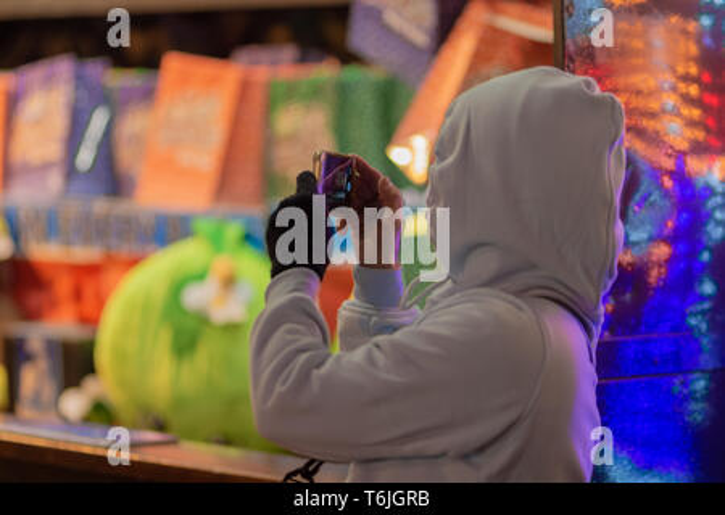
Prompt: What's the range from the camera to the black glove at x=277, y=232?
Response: 2.15 metres

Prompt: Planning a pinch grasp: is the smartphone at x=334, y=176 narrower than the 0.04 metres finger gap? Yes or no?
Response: No

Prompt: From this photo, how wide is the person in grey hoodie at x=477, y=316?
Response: 0.48 metres

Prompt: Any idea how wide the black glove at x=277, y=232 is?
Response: 0.09 metres

